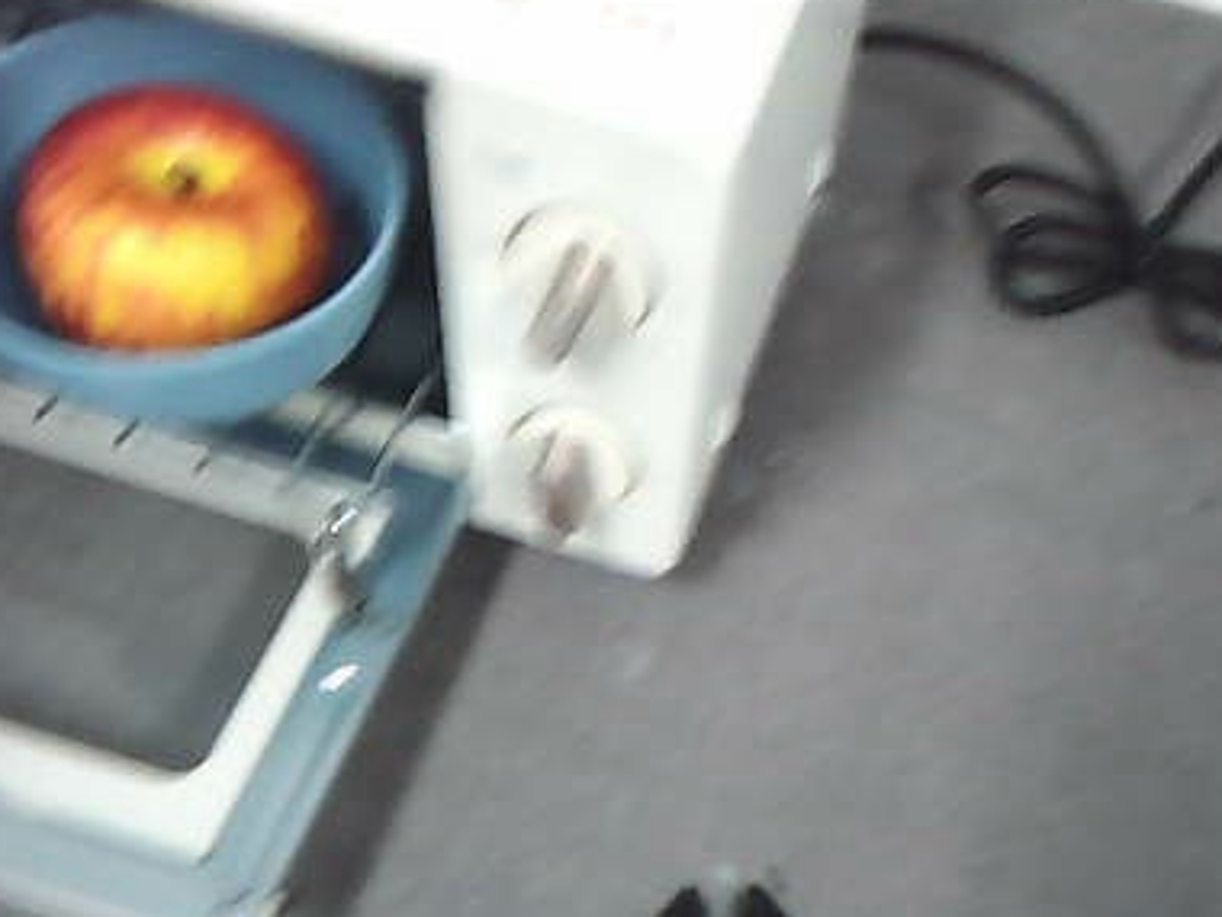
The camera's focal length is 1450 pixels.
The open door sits 15.6 inches from the camera.
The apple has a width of 3.0 inches.
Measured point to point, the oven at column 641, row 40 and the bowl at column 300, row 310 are 4.7 inches apart.
